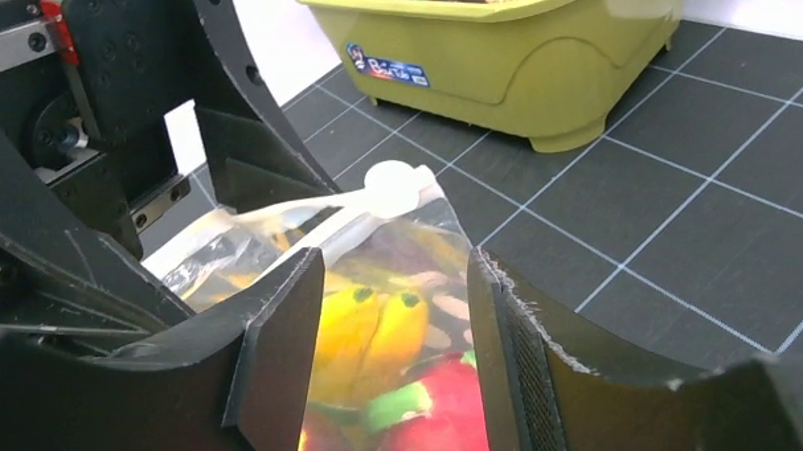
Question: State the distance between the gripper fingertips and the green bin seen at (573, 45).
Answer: The distance from the fingertips to the green bin seen at (573, 45) is 0.316 m.

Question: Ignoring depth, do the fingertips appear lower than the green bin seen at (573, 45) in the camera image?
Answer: Yes.

